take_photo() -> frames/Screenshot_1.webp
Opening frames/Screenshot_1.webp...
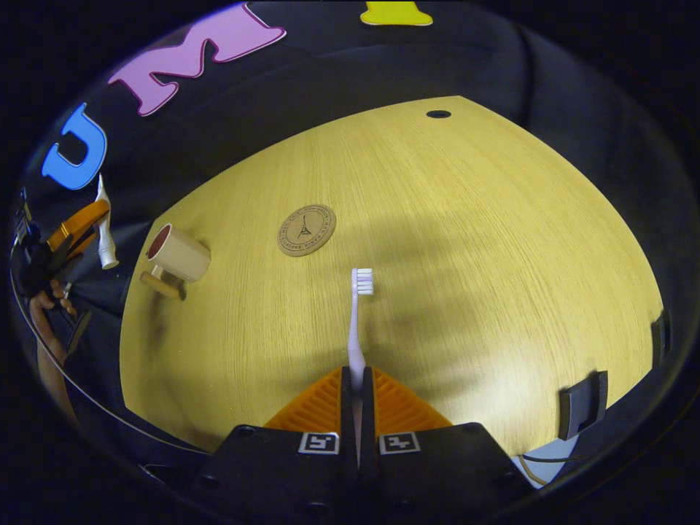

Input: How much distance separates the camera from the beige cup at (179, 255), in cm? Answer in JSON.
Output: {"estimate_cm": 31.9}
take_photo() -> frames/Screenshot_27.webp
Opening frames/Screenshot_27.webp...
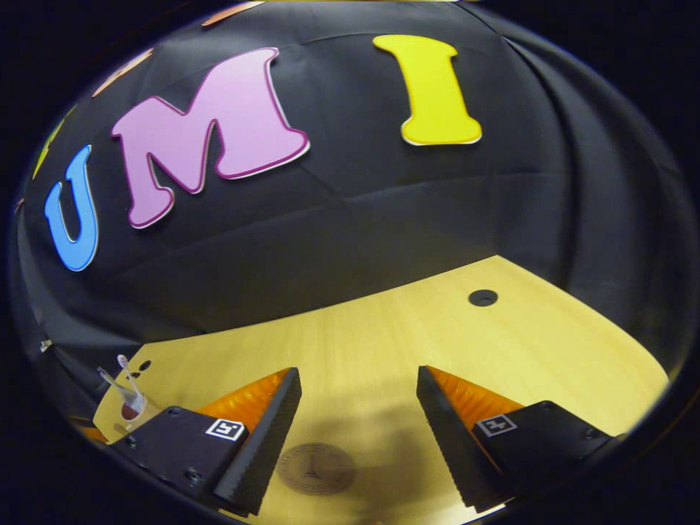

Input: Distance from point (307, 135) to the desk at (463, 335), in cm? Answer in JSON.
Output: {"estimate_cm": 40.9}
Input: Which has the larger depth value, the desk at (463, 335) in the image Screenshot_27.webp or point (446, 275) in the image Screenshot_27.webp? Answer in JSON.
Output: {"estimate": "point (446, 275) in the image Screenshot_27.webp"}
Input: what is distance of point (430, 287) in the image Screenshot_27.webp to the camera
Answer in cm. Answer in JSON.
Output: {"estimate_cm": 44.2}
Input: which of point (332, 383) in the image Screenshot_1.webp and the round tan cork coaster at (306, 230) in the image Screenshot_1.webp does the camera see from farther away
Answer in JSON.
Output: {"estimate": "round tan cork coaster at (306, 230) in the image Screenshot_1.webp"}
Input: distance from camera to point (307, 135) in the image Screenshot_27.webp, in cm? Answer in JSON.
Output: {"estimate_cm": 30.9}
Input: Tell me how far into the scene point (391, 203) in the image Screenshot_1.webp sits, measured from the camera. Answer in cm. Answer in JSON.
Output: {"estimate_cm": 31.1}
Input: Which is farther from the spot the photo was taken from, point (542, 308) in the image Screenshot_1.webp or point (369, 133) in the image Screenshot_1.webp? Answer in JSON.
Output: {"estimate": "point (369, 133) in the image Screenshot_1.webp"}
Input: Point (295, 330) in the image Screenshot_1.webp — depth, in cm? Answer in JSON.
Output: {"estimate_cm": 25.9}
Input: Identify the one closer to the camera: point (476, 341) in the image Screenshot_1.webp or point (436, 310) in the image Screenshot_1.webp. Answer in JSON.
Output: {"estimate": "point (476, 341) in the image Screenshot_1.webp"}
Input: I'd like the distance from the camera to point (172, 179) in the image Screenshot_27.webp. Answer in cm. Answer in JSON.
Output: {"estimate_cm": 28.5}
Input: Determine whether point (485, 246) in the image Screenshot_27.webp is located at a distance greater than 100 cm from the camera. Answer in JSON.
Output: {"estimate": false}
